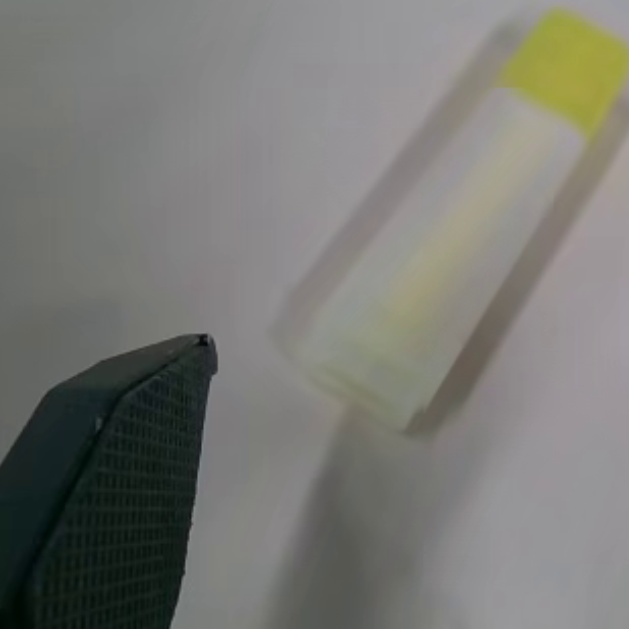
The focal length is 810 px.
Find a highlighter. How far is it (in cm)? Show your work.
Pixel: (461, 229)
Edges: (416, 179), (524, 245)
Size in the image = sqrt((524 - 416)^2 + (245 - 179)^2) = 127 px
True size: about 2.5 cm
Depth = focal length * true size / size in the image = 810 * 2.5 / 127 = 15.9 cm
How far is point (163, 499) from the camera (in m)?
0.082
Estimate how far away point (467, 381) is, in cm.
14.8
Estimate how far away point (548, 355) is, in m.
0.154
